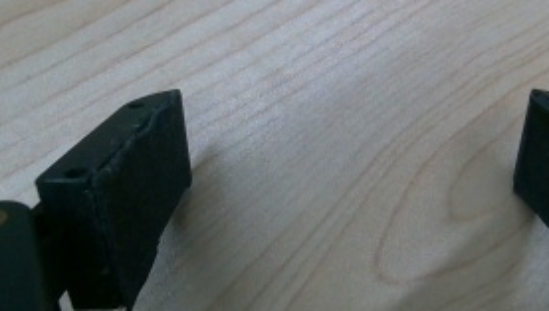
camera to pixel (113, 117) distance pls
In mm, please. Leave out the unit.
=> 83
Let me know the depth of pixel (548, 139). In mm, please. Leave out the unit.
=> 78
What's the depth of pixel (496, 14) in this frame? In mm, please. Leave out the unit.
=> 112
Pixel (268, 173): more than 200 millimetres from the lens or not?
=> No
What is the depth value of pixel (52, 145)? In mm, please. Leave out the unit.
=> 112
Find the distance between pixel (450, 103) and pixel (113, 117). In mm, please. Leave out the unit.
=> 78
